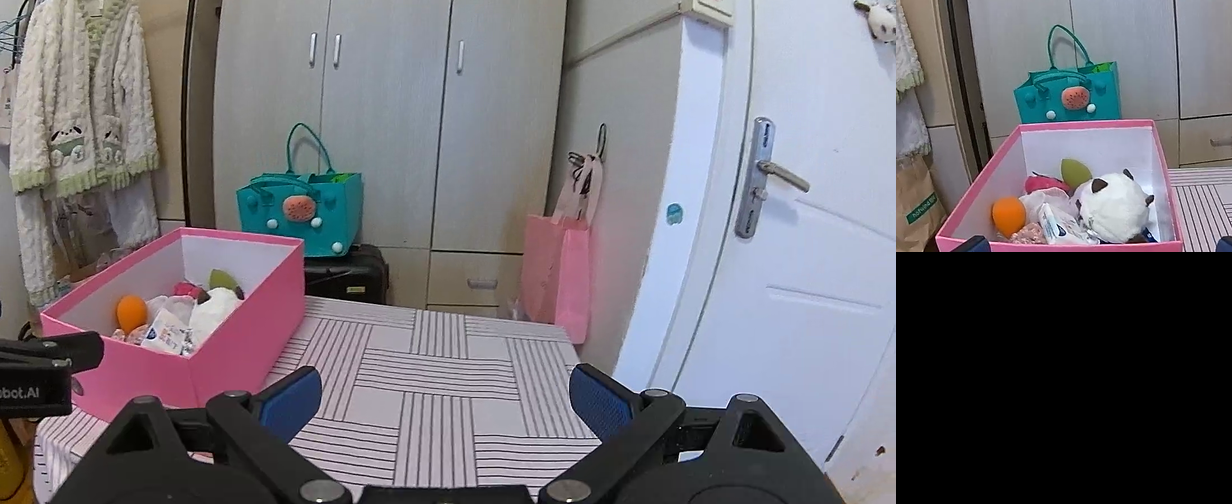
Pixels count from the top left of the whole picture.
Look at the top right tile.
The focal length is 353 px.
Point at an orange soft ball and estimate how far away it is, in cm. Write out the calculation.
Location: (1009, 214)
Edges: (996, 200), (1019, 230)
Apparent size = √((1019 - 996)² + (230 - 200)²) = 38 px
True size ≈ 4.4 cm
Depth = focal length · true size / apparent size = 353 · 4.4 / 38 = 40.9 cm
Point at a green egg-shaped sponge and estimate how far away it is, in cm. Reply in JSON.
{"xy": [1075, 169], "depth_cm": 52.2}
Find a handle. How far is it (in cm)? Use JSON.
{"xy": [1050, 48], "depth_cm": 114.8}
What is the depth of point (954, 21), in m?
1.25
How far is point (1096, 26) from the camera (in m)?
1.13
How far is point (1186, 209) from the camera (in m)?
0.49
